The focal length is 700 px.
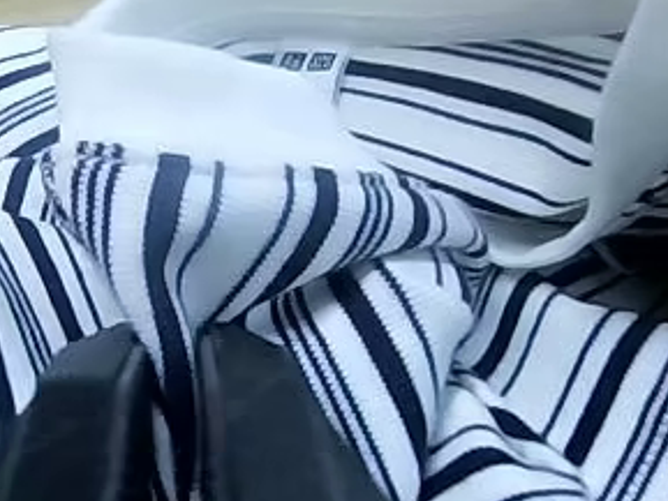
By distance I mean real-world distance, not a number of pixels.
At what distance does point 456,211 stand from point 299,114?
0.100ft

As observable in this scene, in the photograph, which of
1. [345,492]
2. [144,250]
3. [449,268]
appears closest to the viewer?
[345,492]

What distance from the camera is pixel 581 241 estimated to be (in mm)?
126

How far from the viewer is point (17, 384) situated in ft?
0.30

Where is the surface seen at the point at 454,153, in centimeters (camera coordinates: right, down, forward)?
(2.0, -1.6, 12.9)

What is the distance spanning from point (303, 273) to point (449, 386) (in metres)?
0.03

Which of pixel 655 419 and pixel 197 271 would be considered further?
pixel 655 419

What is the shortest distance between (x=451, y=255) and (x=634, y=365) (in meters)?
0.04

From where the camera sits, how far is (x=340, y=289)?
0.10 m

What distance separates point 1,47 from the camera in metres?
0.15

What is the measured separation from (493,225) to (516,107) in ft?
0.07

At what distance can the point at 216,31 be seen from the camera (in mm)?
126

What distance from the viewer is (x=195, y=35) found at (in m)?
0.12

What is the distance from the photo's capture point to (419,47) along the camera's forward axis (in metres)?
0.13

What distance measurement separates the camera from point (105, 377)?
0.242 ft

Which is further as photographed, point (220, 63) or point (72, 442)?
point (220, 63)

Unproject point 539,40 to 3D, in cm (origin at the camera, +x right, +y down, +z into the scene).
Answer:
(3.0, -3.2, 11.9)

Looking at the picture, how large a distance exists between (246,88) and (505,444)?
0.06m

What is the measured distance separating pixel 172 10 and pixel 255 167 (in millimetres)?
46

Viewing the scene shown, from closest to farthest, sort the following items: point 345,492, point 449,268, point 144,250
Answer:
point 345,492 → point 144,250 → point 449,268

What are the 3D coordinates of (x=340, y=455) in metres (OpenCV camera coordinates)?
(0.001, 0.019, 0.066)

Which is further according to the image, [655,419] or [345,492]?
[655,419]

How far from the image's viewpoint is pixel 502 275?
13.2 cm
